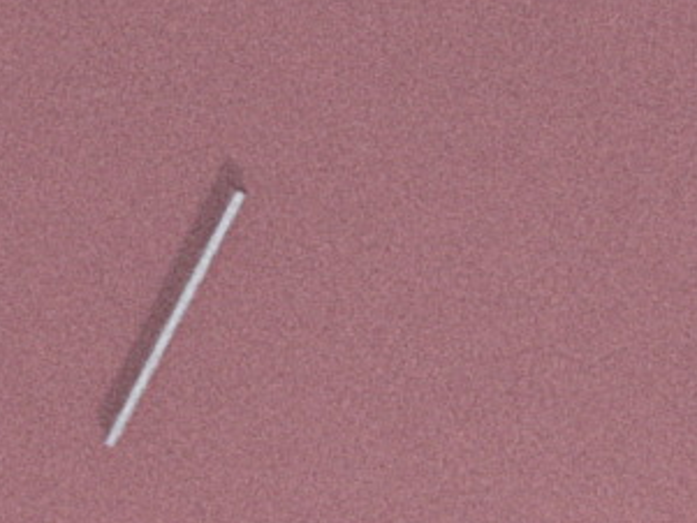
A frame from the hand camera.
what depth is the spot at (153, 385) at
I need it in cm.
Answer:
23.0 cm
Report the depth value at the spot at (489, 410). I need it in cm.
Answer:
23.7 cm
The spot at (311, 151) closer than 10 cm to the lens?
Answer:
No
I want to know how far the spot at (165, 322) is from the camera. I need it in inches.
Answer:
8.6 in
